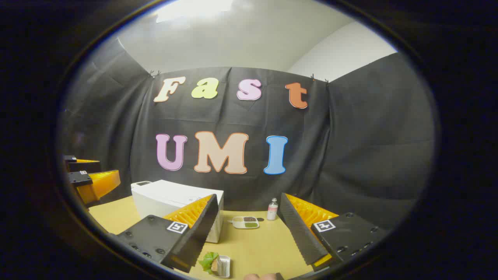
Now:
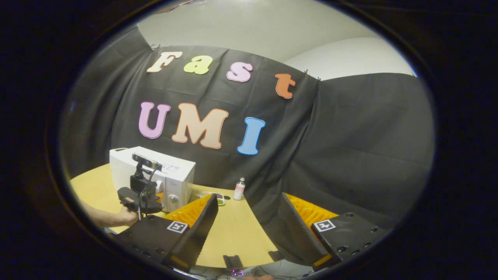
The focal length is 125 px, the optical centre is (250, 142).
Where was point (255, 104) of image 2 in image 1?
[272, 121]
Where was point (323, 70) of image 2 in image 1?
[328, 71]
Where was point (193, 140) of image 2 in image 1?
[217, 169]
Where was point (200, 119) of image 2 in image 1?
[221, 146]
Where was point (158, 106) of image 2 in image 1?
[174, 138]
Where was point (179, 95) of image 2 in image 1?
[193, 124]
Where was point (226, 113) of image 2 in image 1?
[246, 136]
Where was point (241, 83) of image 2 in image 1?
[254, 101]
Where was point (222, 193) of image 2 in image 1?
[254, 216]
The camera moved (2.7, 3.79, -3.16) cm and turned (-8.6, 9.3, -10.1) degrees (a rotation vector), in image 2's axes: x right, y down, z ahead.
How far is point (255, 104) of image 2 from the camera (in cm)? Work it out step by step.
Match in image 1: (272, 121)
Lens distortion: too large to triangulate
Depth by eye ≈ 90.9 cm
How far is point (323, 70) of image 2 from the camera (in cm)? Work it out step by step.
Match in image 1: (328, 71)
Lens distortion: too large to triangulate
Depth by eye ≈ 106.7 cm
